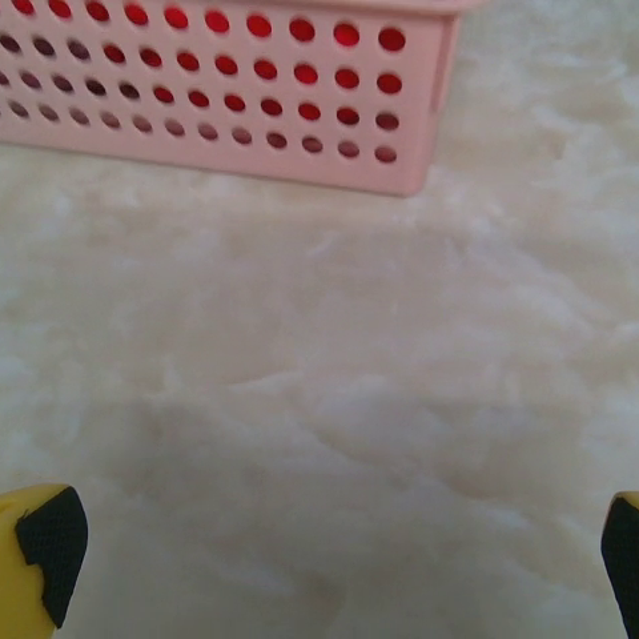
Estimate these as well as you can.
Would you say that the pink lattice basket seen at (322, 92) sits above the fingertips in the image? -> yes
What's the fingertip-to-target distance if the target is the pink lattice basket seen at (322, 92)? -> 0.147 m
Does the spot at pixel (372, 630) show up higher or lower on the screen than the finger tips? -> lower
